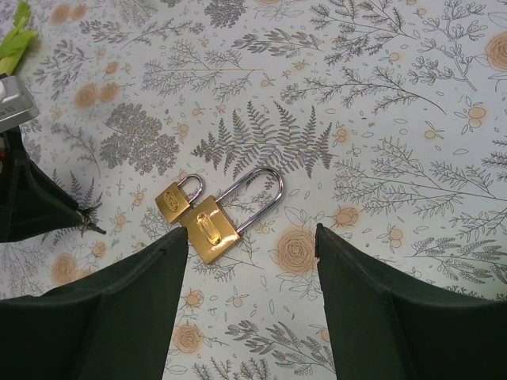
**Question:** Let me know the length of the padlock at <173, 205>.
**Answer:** approximately 58 mm

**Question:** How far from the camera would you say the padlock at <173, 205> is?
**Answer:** approximately 337 mm

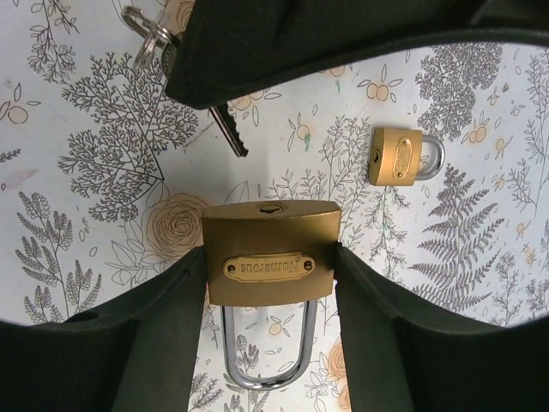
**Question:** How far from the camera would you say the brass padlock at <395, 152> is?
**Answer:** approximately 210 mm

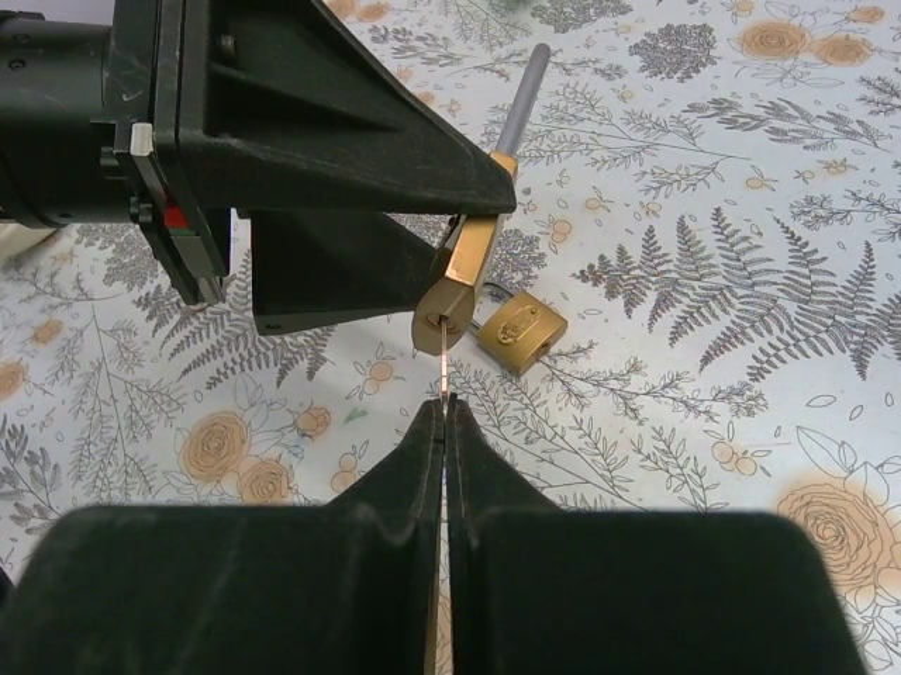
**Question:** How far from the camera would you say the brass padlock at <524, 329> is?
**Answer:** approximately 276 mm

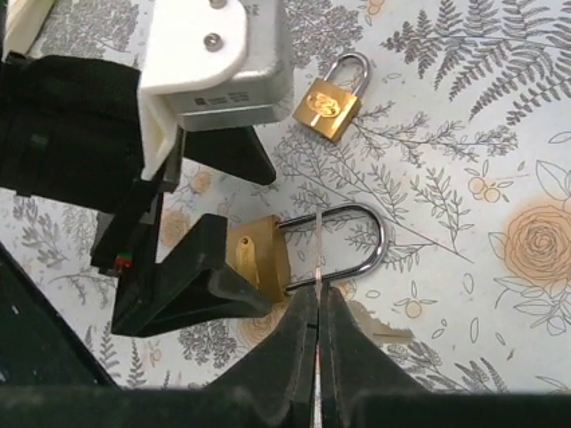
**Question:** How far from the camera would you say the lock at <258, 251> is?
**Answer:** approximately 328 mm

